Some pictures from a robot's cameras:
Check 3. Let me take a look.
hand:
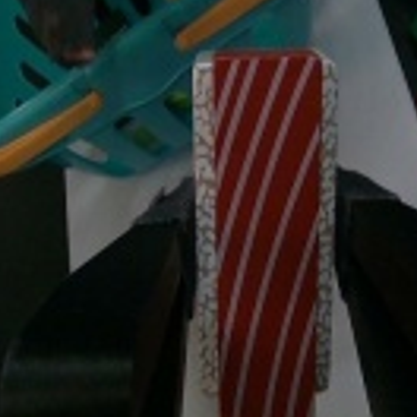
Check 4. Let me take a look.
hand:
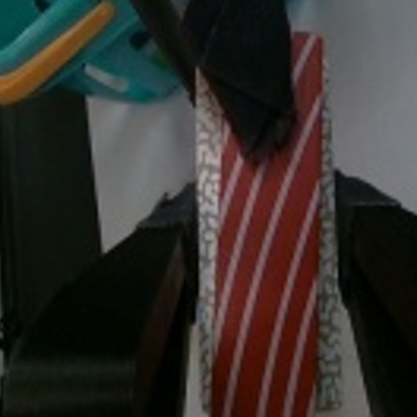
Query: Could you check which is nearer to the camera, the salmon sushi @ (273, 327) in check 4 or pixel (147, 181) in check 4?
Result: the salmon sushi @ (273, 327) in check 4
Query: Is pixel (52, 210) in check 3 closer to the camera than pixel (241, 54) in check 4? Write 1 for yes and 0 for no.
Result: 0
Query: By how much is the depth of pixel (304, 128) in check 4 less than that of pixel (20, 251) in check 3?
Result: 33.1 centimeters
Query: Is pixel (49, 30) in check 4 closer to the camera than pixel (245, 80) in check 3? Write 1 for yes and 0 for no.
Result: 0
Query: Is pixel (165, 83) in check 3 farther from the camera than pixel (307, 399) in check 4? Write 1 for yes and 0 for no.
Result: 1
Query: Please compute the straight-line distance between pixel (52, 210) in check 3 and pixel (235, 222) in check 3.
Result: 35.6 centimeters
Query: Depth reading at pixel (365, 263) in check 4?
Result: 10.7 centimeters
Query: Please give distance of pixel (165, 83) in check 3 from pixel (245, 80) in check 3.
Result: 17.7 centimeters
